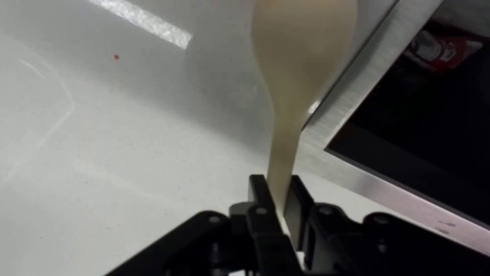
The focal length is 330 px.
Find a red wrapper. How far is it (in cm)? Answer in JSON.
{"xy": [443, 52], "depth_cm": 40.6}
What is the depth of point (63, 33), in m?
0.17
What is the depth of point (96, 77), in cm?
17.7
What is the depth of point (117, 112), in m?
0.19
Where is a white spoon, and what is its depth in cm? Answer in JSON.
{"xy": [303, 48], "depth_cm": 15.2}
